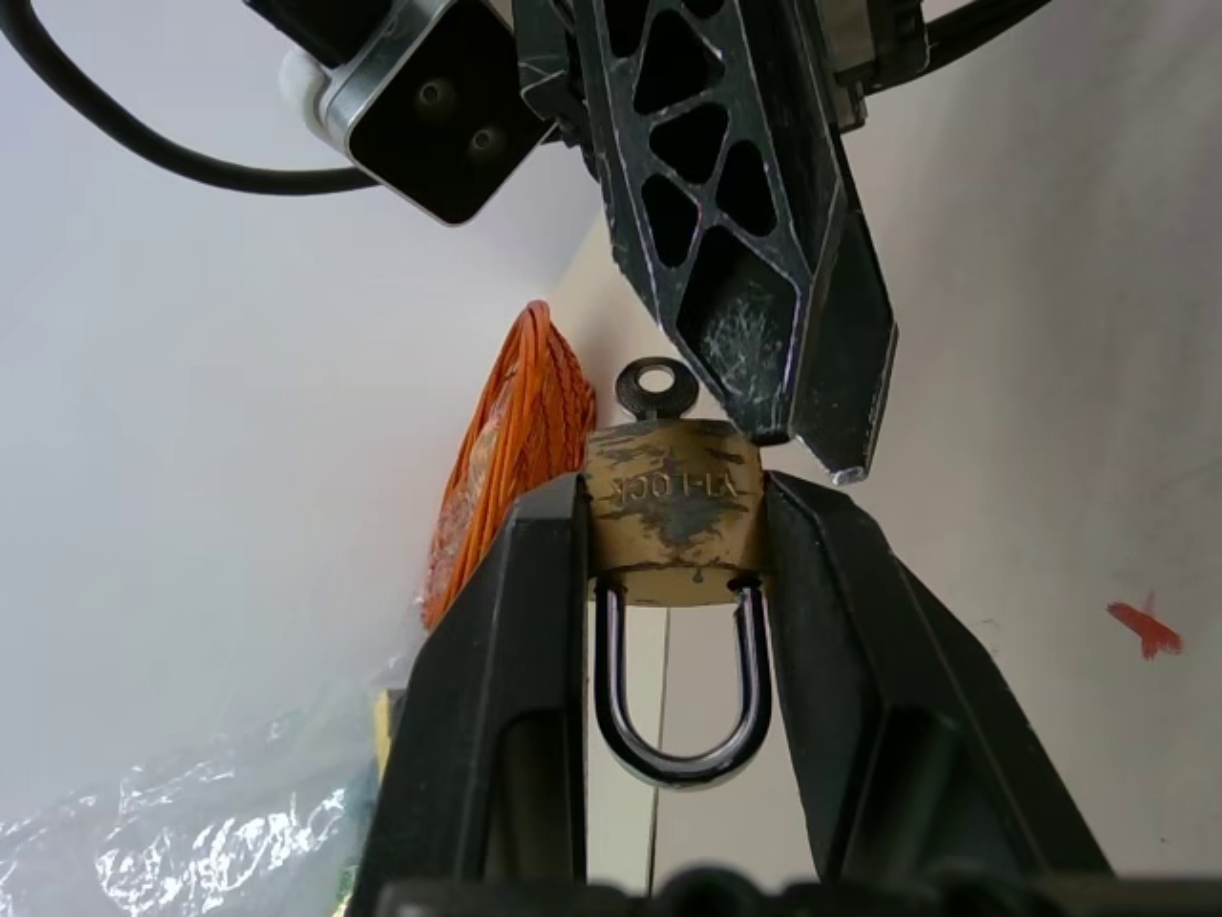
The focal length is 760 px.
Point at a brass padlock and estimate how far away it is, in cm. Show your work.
Position in the image: (673, 482)
Endpoints: (670, 359), (678, 605)
Size in the image = √((678 - 670)² + (605 - 359)²) = 246 px
True size ≈ 3.1 cm
Depth = focal length · true size / size in the image = 760 · 3.1 / 246 = 9.6 cm
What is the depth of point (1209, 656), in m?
0.14
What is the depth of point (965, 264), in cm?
23.8
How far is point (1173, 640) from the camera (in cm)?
14.9
